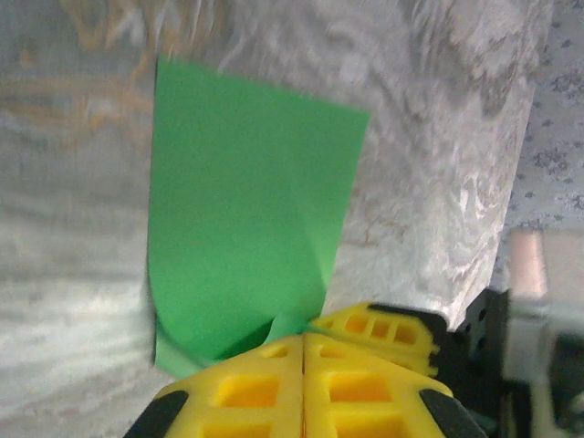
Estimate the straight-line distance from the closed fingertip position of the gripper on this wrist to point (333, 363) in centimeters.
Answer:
2.2

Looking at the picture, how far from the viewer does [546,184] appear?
0.577 meters

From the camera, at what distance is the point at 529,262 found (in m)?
0.114

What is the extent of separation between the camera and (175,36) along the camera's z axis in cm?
10.5

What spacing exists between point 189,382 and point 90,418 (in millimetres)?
72

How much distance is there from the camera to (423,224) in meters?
0.290

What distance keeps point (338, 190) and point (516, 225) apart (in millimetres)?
560

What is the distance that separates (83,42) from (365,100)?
0.134 meters

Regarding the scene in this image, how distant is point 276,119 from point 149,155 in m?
0.055

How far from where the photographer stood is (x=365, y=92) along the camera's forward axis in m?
0.185

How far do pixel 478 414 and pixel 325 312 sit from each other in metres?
0.090

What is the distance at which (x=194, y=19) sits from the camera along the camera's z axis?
108 millimetres

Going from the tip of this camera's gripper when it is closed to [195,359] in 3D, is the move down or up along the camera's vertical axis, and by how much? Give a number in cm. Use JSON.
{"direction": "down", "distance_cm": 1.9}

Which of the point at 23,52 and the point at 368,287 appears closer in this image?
the point at 23,52

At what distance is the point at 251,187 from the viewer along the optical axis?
140 mm

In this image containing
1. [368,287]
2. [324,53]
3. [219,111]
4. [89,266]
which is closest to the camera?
[89,266]

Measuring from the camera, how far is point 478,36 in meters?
0.287

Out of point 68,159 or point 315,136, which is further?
point 315,136

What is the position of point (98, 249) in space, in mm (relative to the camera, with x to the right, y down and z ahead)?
(-57, 9, 102)

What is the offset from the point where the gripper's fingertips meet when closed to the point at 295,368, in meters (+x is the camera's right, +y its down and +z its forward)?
(-0.002, -0.006, -0.022)

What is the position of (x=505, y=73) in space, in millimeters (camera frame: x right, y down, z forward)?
(216, -151, 366)

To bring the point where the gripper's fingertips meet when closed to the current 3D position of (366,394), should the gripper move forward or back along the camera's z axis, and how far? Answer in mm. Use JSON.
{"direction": "back", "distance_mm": 21}

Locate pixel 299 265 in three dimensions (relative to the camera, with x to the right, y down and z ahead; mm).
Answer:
(2, 22, 175)

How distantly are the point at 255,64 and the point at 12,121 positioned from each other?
7.7 centimetres

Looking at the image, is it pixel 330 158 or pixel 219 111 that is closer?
pixel 219 111

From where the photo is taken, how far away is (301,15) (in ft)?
0.457

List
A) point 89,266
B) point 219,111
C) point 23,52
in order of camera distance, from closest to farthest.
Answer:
1. point 23,52
2. point 89,266
3. point 219,111
